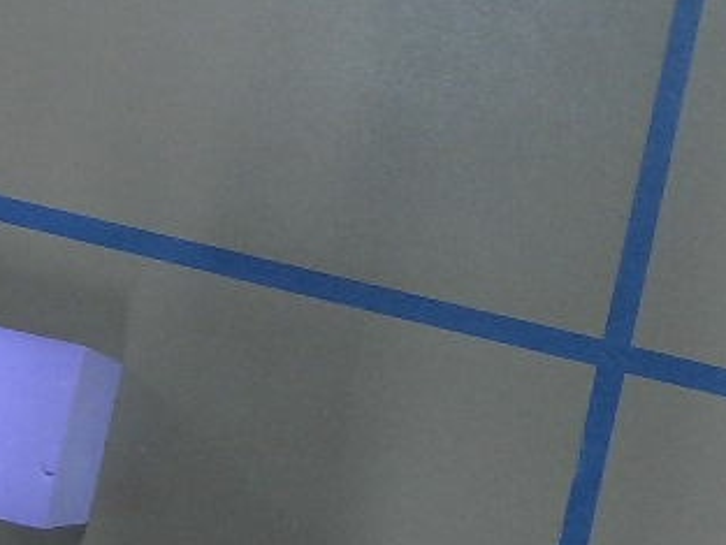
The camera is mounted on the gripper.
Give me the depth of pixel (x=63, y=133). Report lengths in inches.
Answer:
16.3 in.
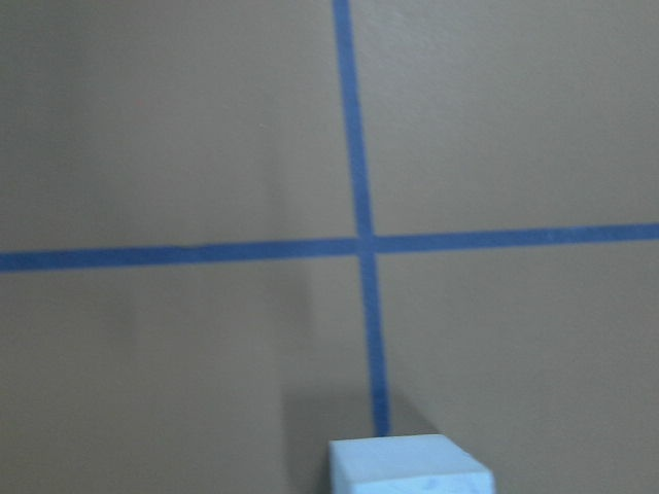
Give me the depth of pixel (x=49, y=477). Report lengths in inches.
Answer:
9.2 in.
